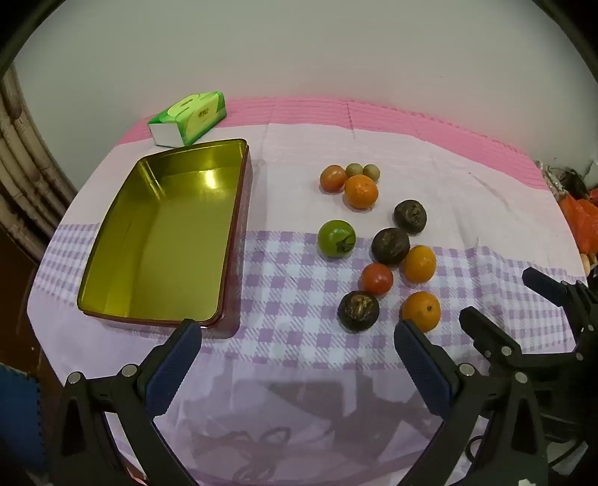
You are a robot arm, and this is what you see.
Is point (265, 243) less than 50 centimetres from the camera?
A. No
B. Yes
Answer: B
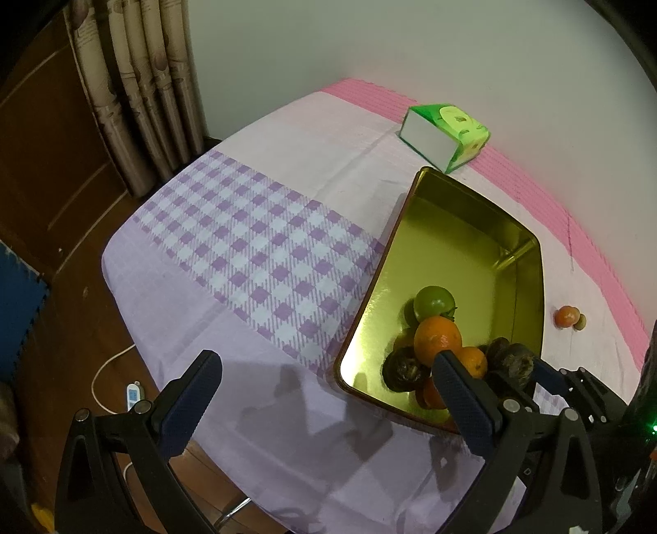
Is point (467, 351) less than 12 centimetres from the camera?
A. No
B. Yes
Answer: A
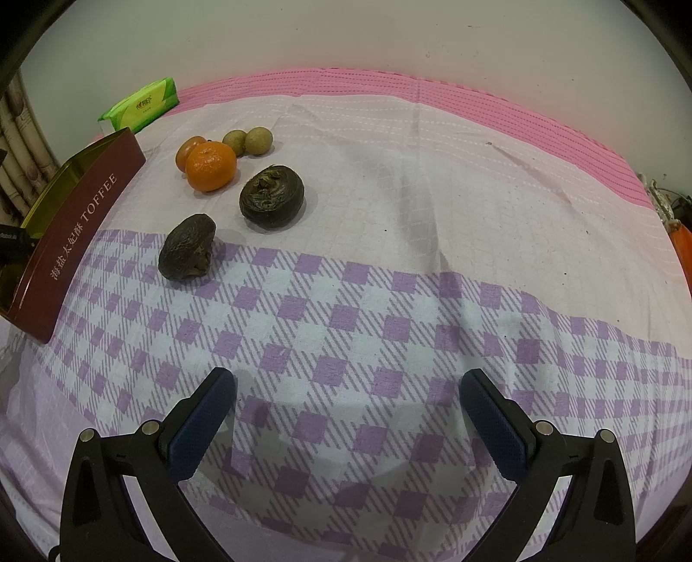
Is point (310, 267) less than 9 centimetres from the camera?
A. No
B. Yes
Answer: A
